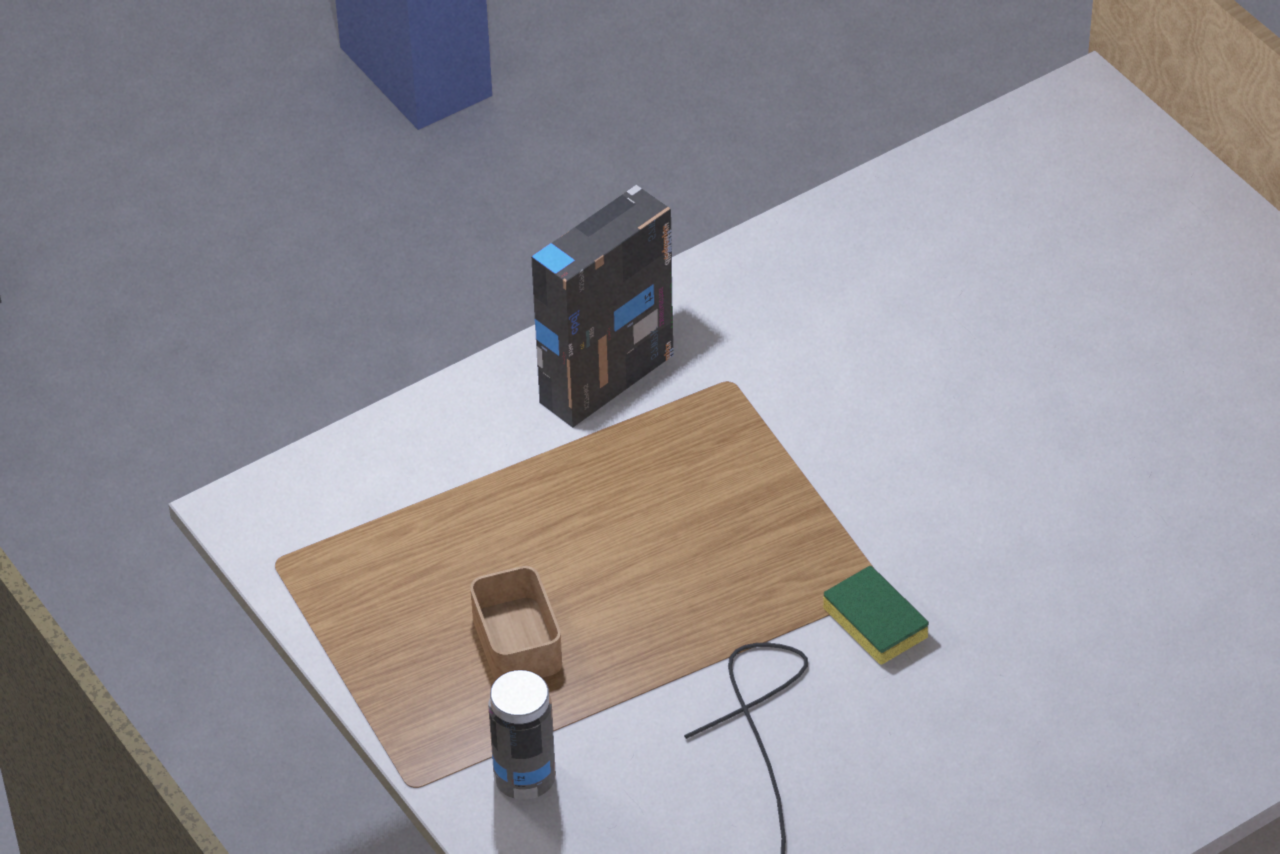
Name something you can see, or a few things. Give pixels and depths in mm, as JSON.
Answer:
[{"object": "box", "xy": [603, 305], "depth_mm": 4207}, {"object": "bin", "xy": [516, 623], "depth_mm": 4099}]

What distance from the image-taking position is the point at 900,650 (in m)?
4.06

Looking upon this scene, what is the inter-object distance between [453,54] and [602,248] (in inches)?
71.13

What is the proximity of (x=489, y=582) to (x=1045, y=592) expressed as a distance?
604 mm

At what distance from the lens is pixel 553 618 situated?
4039 mm

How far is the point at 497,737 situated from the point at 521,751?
0.093 ft

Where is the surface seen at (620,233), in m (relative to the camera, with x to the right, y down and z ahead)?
(-0.021, -0.213, 4.175)

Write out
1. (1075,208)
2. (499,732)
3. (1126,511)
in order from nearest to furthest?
(499,732) → (1126,511) → (1075,208)

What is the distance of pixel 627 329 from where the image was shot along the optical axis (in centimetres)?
427.0

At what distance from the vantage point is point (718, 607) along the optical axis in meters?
4.11

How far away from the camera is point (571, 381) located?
13.924ft

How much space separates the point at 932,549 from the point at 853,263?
0.45 m

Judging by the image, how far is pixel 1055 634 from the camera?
13.393 ft

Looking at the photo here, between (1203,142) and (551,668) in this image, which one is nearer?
(551,668)

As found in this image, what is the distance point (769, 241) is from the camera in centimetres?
449.9

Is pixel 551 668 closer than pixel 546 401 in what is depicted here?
Yes

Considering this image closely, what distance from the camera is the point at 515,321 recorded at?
5685mm

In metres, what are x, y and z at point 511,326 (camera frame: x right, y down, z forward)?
(-0.192, -0.150, 5.679)
